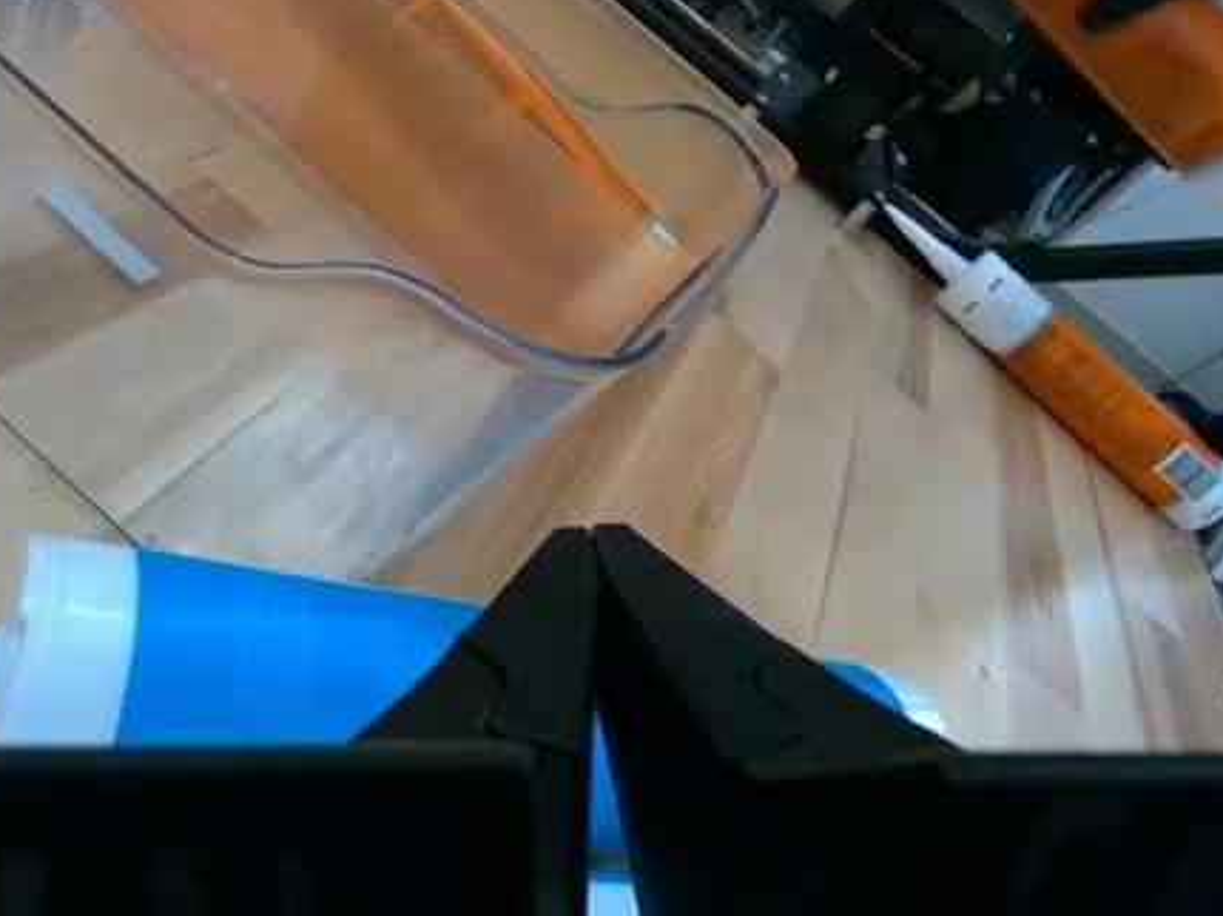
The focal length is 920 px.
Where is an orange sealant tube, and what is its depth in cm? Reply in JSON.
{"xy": [996, 305], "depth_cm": 63.5}
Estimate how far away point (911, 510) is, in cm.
42.8
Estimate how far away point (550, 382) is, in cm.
33.3
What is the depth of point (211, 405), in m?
0.240
